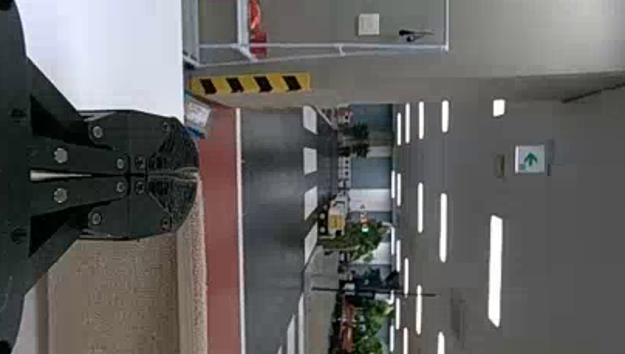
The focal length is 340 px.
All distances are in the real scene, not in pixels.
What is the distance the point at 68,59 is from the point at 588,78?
246.8cm

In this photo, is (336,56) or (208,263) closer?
(336,56)

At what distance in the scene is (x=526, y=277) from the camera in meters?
3.21

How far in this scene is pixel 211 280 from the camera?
2583 mm

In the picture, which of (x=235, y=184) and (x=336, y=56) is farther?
(x=235, y=184)

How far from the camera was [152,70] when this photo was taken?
0.49 meters

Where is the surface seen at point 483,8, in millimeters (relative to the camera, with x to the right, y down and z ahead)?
(981, -969, 1904)

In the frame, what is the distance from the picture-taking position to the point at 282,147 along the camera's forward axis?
4.94 meters

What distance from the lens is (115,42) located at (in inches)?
16.43

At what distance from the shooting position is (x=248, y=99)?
2511 millimetres

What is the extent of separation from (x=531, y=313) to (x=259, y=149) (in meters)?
3.20

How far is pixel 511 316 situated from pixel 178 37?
13.632ft

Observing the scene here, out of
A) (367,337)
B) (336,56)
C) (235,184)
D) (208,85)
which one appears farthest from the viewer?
(367,337)

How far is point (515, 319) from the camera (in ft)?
11.28

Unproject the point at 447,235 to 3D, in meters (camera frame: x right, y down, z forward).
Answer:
(2.455, 1.068, 6.083)

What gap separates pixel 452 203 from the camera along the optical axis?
5784 mm

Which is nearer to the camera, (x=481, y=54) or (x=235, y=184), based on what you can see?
(x=481, y=54)

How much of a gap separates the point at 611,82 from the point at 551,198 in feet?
3.67

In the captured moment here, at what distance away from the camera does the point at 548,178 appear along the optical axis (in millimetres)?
2827

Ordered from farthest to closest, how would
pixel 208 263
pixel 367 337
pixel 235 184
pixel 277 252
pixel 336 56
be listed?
pixel 367 337, pixel 277 252, pixel 235 184, pixel 208 263, pixel 336 56

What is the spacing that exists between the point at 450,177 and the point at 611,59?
4232 millimetres

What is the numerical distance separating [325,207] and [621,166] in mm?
8049

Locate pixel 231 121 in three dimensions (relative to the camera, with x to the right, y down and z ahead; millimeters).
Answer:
(-728, -499, 2993)
